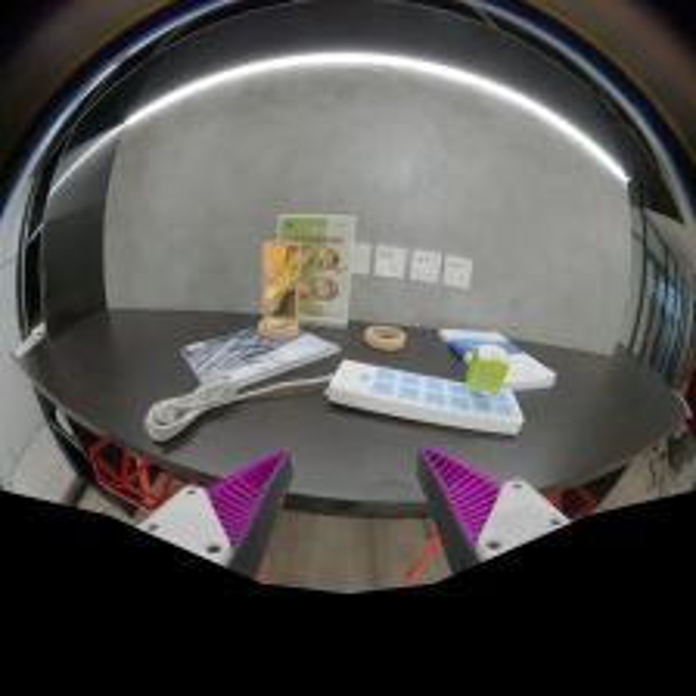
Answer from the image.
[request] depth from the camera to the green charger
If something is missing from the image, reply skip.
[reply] ~0.384 metres
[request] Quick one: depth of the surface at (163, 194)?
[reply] ~0.668 metres
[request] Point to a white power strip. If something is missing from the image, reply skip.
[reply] (411, 393)
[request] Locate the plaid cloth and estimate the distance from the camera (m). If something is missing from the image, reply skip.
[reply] skip
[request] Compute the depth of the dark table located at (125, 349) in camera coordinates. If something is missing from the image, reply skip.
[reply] ~0.530 metres
